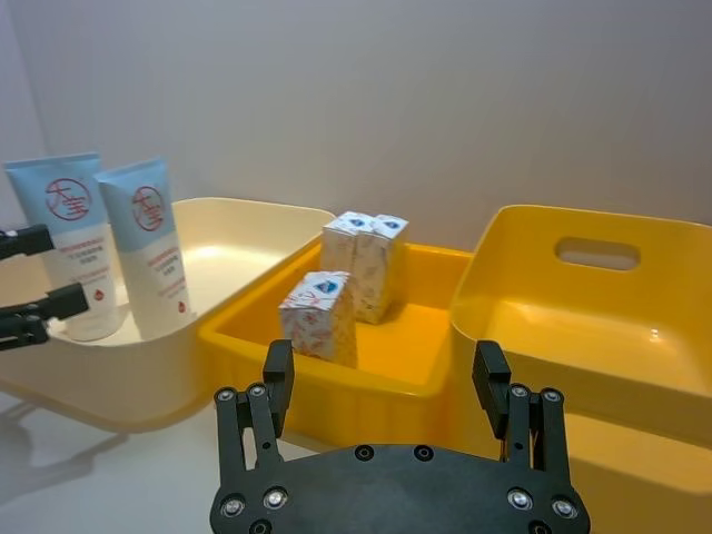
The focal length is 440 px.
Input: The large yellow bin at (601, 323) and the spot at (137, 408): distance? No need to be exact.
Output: 45 cm
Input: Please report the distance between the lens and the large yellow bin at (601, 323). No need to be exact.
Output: 46 cm
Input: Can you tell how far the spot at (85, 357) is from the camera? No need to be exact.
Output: 29 cm
